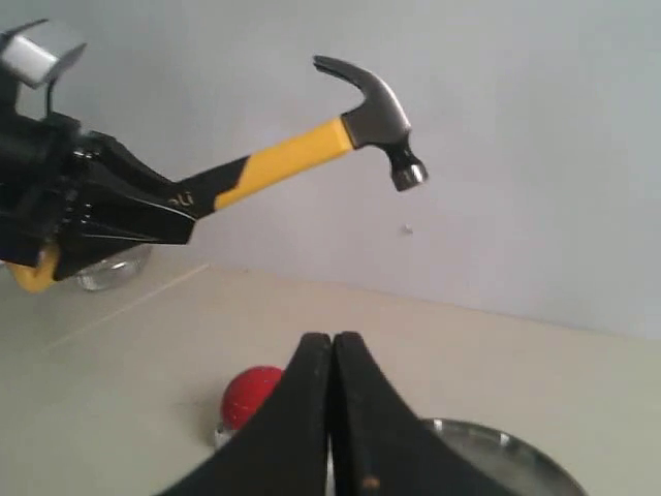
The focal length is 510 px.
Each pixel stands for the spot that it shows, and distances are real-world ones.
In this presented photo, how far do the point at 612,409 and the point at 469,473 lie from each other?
0.595 m

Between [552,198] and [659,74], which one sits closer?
[659,74]

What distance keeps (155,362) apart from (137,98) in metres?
0.468

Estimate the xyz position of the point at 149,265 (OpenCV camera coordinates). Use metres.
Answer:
(-0.388, 0.083, 1.102)

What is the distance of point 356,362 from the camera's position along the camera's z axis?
100mm

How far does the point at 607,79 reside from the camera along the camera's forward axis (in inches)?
21.75

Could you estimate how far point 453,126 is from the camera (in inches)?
26.19

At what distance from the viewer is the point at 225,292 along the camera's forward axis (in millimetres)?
938

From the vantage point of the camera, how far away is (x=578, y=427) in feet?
1.774

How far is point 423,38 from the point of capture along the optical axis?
63.4 cm

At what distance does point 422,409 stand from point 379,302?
0.886ft

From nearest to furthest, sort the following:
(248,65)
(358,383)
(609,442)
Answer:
(358,383) → (609,442) → (248,65)

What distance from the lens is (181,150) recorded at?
36.13 inches

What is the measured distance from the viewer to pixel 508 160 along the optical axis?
650mm

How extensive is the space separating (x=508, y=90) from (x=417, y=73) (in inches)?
4.55

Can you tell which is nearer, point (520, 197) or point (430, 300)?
point (520, 197)

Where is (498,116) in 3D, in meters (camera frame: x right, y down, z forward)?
(0.209, -0.136, 0.632)
